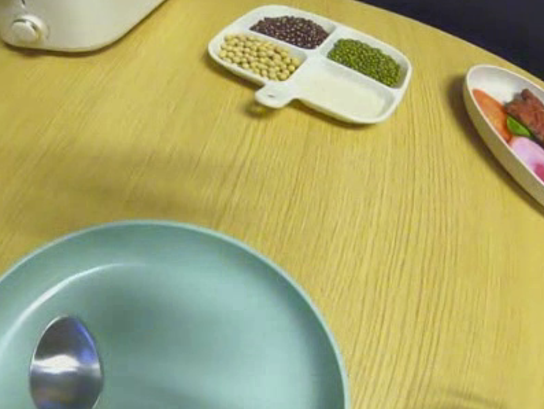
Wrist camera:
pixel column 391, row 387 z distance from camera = 8.8 in
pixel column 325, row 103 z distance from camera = 13.5 in
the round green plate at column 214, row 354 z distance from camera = 8.3 in
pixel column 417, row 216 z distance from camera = 11.8 in
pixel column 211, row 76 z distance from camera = 14.4 in
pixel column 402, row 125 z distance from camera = 14.4 in
